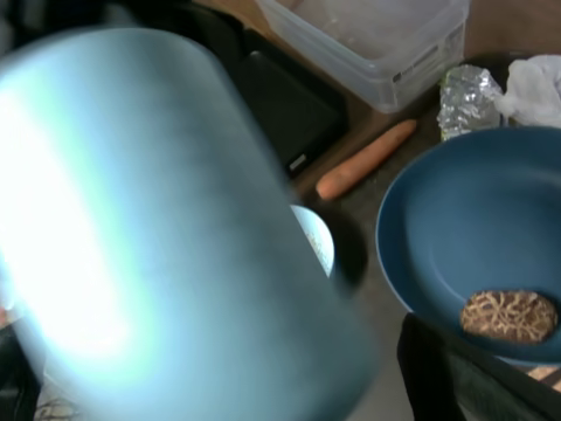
fingertip-to-foil wrapper displacement	right: 0.25 metres; up: 0.02 metres; forward: 0.34 metres
axial distance tip to the blue plate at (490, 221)	0.24 metres
TCP lateral offset to the blue plate	right: 0.25 metres
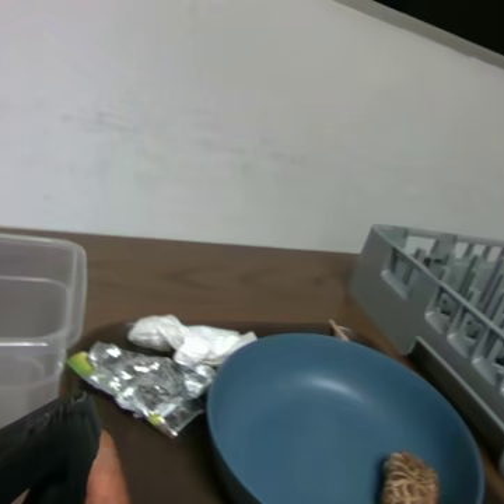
axial distance tip to the blue plate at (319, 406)	0.22 metres
TCP lateral offset to the foil wrapper at (154, 385)	left: 0.12 metres
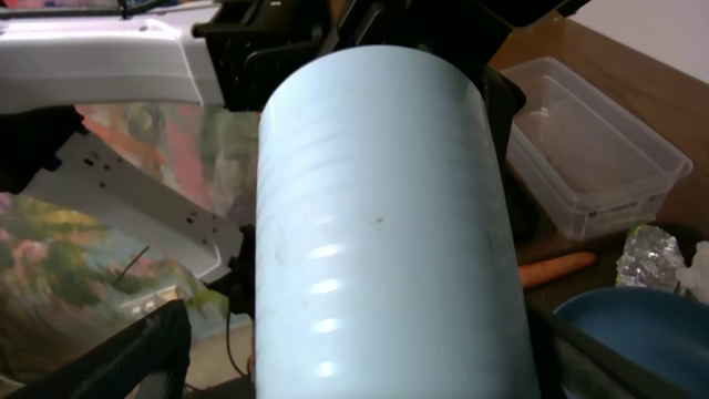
axial distance tip to the small orange carrot	0.29 metres
TCP lateral offset to the blue plate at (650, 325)	right: 0.31 metres
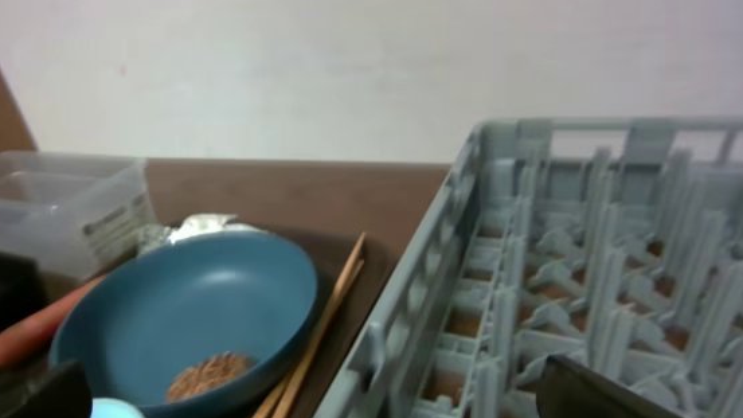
axial distance tip to the blue plate at (211, 297)	0.28 metres
TCP lateral offset to the blue plate at (211, 297)	left: 0.10 metres
